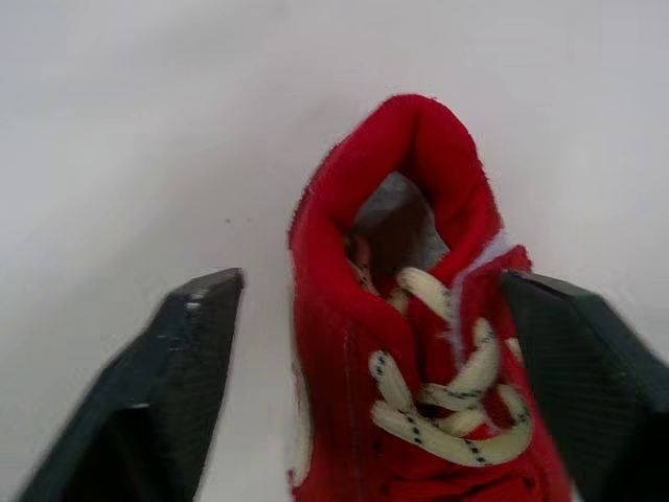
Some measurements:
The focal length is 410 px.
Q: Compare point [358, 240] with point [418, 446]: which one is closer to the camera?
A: Point [418, 446]
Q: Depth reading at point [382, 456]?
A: 3.4 inches
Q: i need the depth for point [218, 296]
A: 3.2 inches
